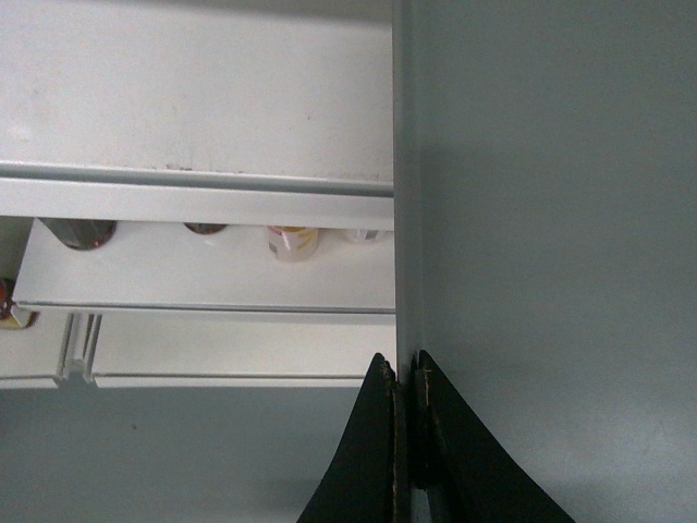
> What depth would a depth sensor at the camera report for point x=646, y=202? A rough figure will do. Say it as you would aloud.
thirteen centimetres
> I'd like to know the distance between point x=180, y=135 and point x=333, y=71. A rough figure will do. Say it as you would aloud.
eleven centimetres
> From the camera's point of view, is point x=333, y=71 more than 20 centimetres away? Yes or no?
yes
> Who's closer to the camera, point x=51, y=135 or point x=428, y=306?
point x=428, y=306
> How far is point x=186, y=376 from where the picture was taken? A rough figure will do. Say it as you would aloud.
seventy-three centimetres
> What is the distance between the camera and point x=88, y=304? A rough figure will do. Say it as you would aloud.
fifty centimetres
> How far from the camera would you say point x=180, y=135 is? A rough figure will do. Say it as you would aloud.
twenty-six centimetres
